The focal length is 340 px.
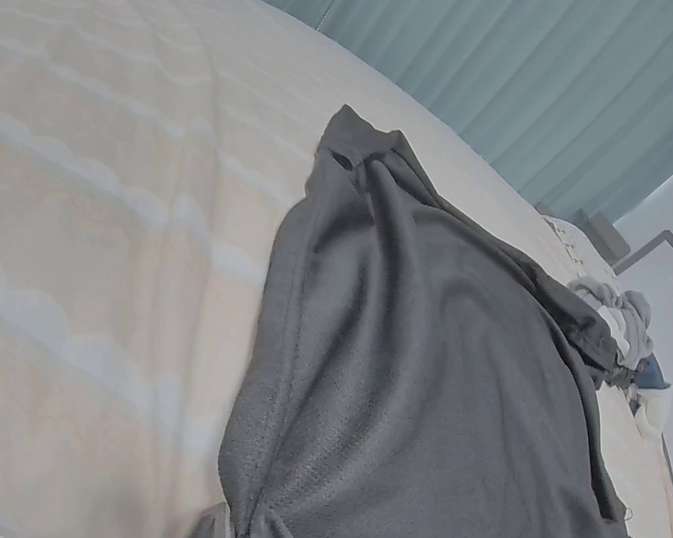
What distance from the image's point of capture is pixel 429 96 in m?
1.544

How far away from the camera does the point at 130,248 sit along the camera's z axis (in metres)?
0.122

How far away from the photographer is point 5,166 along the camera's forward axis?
0.104m

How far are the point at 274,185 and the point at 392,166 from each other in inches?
6.60

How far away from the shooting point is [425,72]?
149.0 centimetres

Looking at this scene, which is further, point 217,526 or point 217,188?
point 217,188

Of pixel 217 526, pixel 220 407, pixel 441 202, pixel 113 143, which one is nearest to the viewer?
pixel 217 526

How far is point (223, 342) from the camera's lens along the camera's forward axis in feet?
0.400

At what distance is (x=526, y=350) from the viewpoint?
11.82 inches

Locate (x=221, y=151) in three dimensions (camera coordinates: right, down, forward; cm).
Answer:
(-6.8, -7.6, 20.5)

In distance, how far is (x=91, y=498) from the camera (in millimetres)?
67

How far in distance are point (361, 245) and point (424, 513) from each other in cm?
14.7

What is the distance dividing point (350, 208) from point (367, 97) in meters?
0.481

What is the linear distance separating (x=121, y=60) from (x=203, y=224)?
0.184m

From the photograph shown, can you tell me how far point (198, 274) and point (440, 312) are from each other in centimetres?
15.8

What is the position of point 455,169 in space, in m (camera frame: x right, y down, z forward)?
(0.231, -0.191, 0.675)

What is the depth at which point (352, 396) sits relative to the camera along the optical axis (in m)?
0.134

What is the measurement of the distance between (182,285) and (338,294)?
0.076m

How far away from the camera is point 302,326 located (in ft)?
0.468

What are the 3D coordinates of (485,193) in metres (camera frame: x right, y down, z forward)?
(0.321, -0.166, 0.751)

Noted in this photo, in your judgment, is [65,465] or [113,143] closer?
[65,465]

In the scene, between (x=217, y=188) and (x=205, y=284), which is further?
(x=217, y=188)

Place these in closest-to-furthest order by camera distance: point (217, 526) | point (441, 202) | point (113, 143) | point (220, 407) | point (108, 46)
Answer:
point (217, 526), point (220, 407), point (113, 143), point (108, 46), point (441, 202)
